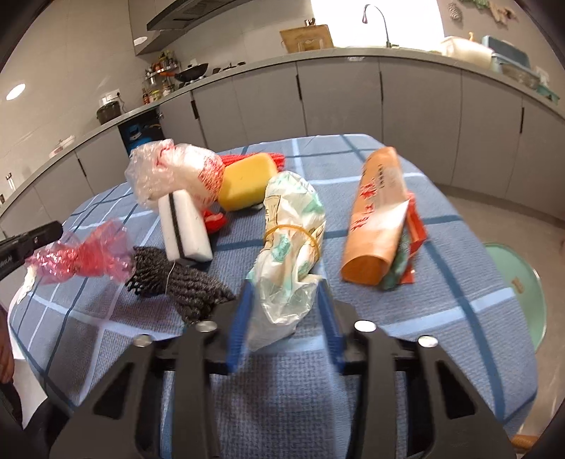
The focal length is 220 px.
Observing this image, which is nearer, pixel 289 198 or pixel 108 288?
pixel 289 198

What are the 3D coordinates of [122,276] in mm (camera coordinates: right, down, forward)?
(-96, 27, 102)

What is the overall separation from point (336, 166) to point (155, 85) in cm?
244.2

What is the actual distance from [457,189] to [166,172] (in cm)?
133.3

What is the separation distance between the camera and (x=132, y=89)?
1467 millimetres

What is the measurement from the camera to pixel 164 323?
0.494 feet

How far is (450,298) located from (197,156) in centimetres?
24.8

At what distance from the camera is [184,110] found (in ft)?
4.449

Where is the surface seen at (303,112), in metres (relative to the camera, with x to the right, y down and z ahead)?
(0.112, -0.658, 1.073)

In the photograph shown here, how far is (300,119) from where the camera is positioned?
1105 mm

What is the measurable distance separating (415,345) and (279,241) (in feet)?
0.306

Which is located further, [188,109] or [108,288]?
[188,109]

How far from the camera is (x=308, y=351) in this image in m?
0.122

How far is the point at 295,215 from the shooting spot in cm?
15.4

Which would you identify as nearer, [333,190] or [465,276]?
[465,276]

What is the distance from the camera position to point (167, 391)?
101 millimetres

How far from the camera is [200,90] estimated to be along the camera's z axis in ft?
3.950
